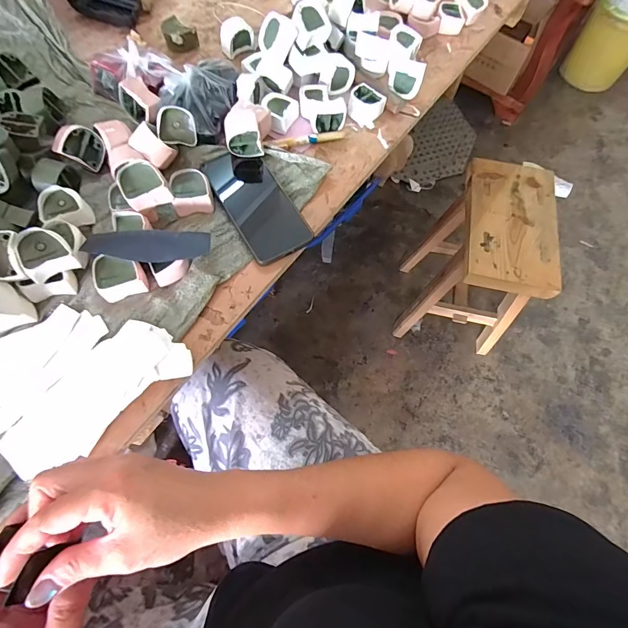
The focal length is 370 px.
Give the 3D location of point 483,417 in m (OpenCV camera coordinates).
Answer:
(0.497, 0.305, 1.082)

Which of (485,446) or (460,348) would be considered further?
(460,348)

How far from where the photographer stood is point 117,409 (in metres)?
0.37

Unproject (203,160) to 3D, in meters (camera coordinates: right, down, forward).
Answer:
(-0.143, -0.200, 0.495)

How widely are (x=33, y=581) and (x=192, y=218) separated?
37.0 centimetres

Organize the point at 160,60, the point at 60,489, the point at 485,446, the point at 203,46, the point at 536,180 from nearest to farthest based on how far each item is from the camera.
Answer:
the point at 60,489, the point at 160,60, the point at 203,46, the point at 536,180, the point at 485,446

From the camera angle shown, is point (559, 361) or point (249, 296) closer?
point (249, 296)

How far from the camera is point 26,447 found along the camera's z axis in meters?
0.35

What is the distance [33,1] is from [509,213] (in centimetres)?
89.3

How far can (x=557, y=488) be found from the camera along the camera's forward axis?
39.36 inches

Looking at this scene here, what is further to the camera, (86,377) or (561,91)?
(561,91)

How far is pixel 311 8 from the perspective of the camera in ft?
1.63

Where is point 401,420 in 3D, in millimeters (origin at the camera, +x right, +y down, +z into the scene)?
(252, 308, 1068)

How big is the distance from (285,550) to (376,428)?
68.0 cm

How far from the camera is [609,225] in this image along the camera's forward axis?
134.7 cm

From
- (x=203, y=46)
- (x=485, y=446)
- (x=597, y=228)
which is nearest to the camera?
(x=203, y=46)

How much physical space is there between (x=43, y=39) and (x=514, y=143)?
1.55m

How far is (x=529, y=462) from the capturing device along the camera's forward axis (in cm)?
103.1

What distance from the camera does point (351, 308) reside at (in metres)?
1.21

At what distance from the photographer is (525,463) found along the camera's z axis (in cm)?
103.1

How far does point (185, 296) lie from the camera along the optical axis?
0.42m

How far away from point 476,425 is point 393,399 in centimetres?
24.9

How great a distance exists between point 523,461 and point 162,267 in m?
1.08
